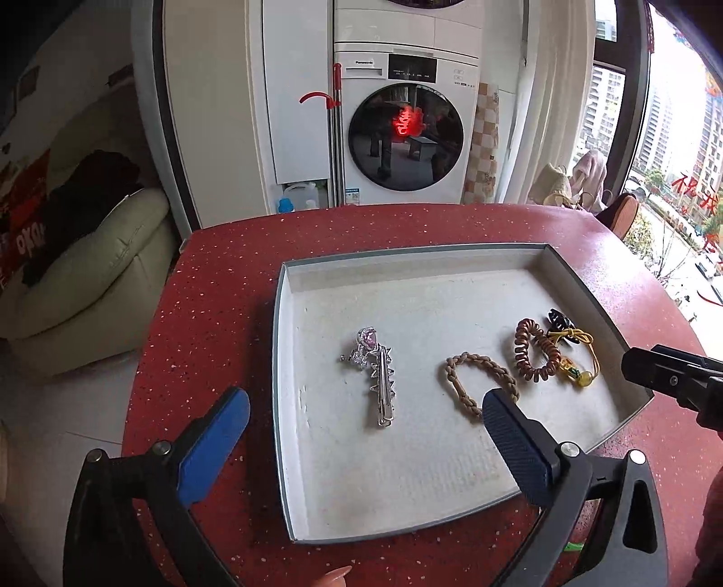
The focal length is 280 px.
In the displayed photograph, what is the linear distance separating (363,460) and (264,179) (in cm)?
86.9

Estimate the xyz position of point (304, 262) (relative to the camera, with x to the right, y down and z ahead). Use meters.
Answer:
(-0.052, -0.040, 0.234)

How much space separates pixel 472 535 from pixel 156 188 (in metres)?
1.14

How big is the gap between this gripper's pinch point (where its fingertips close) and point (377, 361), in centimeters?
7.1

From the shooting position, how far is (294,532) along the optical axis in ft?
0.33

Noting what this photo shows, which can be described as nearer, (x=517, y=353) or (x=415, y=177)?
(x=517, y=353)

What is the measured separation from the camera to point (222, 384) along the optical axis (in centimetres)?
19.2

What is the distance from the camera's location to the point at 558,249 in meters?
0.33

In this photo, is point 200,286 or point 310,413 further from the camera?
point 200,286

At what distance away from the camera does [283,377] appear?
176 mm

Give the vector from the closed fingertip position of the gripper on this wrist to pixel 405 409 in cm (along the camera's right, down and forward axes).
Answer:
(2.8, 3.3, 4.7)

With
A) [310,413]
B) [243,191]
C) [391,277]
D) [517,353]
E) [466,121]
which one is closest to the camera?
[310,413]

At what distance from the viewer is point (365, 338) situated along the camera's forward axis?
202 mm

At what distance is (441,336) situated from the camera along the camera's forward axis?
219mm

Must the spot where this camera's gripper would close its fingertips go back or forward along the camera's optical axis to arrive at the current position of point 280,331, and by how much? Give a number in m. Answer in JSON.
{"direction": "forward", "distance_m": 0.060}

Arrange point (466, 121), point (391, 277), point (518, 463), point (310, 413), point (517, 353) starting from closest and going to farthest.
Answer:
point (518, 463) < point (310, 413) < point (517, 353) < point (391, 277) < point (466, 121)

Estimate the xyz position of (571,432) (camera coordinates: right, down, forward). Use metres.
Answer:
(0.158, 0.095, 0.154)

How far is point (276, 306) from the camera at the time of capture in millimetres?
198

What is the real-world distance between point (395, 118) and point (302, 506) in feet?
3.87

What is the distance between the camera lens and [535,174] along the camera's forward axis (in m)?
0.95

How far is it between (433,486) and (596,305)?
226mm

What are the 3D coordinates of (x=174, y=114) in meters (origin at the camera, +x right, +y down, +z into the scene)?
(-0.560, -0.573, 0.524)

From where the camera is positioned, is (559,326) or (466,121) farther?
(466,121)

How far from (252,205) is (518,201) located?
1124 millimetres

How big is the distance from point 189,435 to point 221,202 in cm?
92.0

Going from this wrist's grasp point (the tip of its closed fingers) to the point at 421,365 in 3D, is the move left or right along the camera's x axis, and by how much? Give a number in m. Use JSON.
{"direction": "right", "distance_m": 0.043}

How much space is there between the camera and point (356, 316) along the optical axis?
23.4cm
